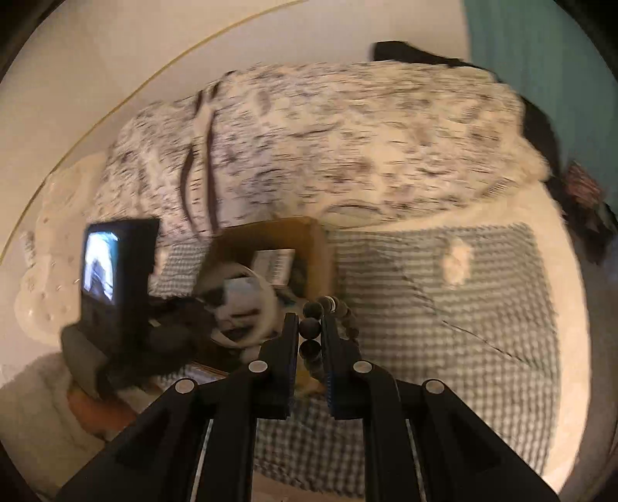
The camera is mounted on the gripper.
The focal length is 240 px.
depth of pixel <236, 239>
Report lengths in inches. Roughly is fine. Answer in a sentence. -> In this image, the depth of pixel <236, 239> is roughly 18 in.
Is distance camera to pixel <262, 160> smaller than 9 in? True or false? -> False.
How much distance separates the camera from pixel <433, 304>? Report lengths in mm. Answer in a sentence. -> Relative to the camera, pixel <433, 304> sits at a depth of 382 mm.
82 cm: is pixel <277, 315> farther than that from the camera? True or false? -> False.
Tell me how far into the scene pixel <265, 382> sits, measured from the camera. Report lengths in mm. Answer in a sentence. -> The distance from the camera to pixel <265, 382> is 72 mm.
